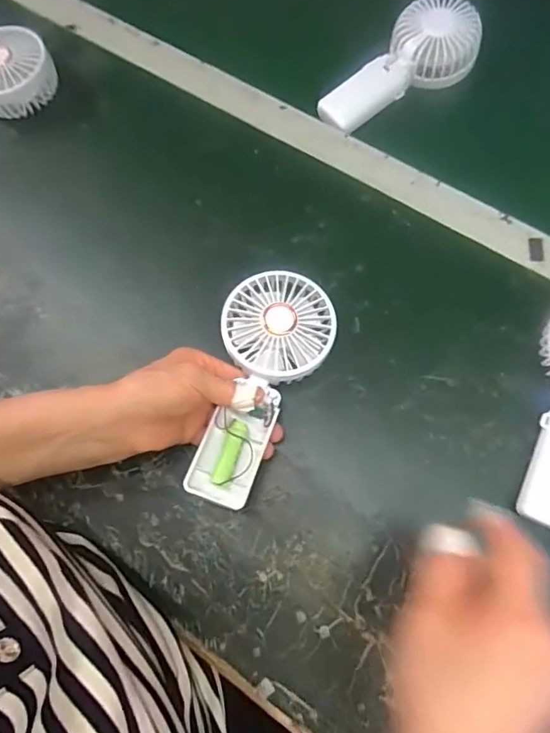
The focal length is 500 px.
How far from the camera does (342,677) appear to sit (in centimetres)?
35.3

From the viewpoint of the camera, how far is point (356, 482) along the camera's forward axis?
391mm

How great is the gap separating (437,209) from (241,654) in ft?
1.304

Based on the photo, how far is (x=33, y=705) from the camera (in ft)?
0.728

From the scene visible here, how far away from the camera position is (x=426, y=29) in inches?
19.14

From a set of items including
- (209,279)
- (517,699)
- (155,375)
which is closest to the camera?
(517,699)

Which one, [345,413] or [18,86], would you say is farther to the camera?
[18,86]

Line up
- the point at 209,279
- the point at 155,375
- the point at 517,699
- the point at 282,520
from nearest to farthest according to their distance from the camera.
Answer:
the point at 517,699
the point at 155,375
the point at 282,520
the point at 209,279

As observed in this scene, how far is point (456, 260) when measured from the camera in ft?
1.444

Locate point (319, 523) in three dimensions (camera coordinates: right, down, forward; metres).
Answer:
(0.033, 0.117, 0.383)

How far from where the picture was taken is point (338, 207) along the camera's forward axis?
0.456 m

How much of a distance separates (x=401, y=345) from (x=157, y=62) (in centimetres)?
41.1

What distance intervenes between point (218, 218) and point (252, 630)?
344 mm

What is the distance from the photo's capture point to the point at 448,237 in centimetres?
44.7

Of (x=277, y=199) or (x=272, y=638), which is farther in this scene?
(x=277, y=199)

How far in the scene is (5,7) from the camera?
2.042ft

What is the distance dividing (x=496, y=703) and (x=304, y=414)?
0.225 meters

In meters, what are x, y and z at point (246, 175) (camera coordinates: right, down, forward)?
(-0.027, -0.183, 0.469)

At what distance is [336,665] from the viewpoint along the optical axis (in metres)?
0.355

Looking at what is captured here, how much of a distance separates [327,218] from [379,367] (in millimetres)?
148

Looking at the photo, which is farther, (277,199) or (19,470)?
(277,199)

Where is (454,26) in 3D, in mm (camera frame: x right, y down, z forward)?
(177, -337, 481)

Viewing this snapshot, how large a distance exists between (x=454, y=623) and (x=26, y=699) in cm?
19.0
